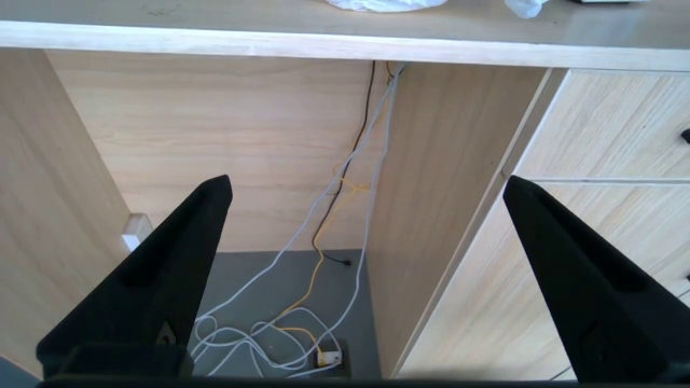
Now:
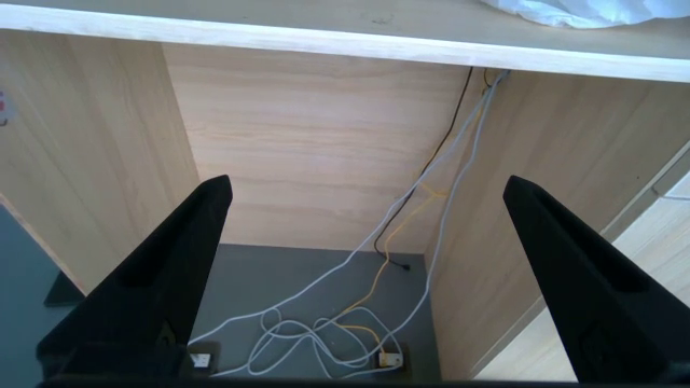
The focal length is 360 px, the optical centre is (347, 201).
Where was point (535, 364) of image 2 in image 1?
[453, 353]
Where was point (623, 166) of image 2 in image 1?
[482, 151]
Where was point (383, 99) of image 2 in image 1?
[292, 95]
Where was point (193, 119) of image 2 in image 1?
[97, 125]
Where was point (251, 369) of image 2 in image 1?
hidden
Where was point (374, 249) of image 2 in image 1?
[313, 247]
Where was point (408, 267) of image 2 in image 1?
[348, 263]
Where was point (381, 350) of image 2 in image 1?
[317, 350]
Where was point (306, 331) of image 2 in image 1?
[243, 337]
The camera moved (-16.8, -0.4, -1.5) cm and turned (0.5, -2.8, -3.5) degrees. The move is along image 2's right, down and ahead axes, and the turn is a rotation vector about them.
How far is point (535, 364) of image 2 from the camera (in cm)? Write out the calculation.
Same point in image 1: (453, 353)
Lens distortion: small
Corrected for the turn = (453, 353) rotated by (-0.5, 2.8, 3.5) degrees = (463, 366)
Shift in x = 463 - 535 = -72 px
Pixels from centre = 463 - 347 = 116 px
Depth = (focal length * move right - pixels from centre * move ahead) / shift = (360 * (-16.8) - 116 * (-1.5)) / (-72) = (-6048 - (-174)) / (-72) = -5874 / (-72) = 81.6 cm
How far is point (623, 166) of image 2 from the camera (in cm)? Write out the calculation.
Same point in image 1: (482, 151)
Lens distortion: small
Corrected for the turn = (482, 151) rotated by (-0.5, 2.8, 3.5) degrees = (505, 162)
Shift in x = 505 - 623 = -118 px
Pixels from centre = 505 - 347 = 158 px
Depth = (focal length * move right - pixels from centre * move ahead) / shift = (360 * (-16.8) - 158 * (-1.5)) / (-118) = (-6048 - (-237)) / (-118) = -5811 / (-118) = 49.2 cm
